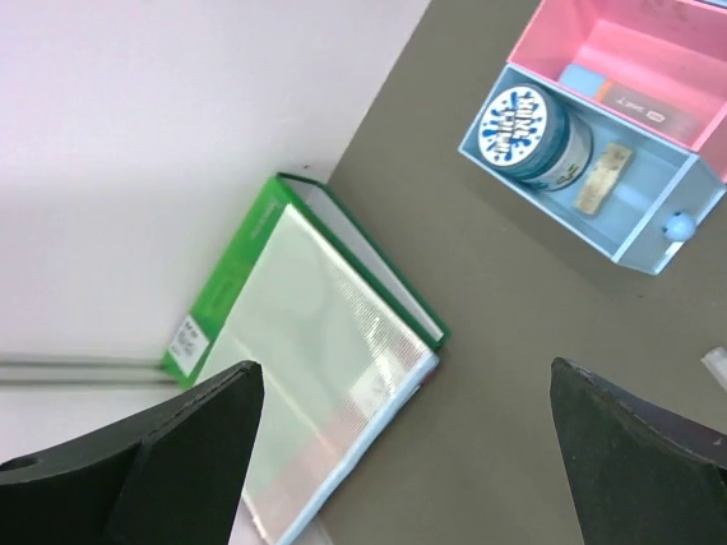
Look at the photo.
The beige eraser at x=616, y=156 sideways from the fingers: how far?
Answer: 158 millimeters to the right
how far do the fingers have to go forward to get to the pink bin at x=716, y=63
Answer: 271 millimeters
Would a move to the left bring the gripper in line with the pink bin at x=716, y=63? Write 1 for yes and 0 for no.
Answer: 0
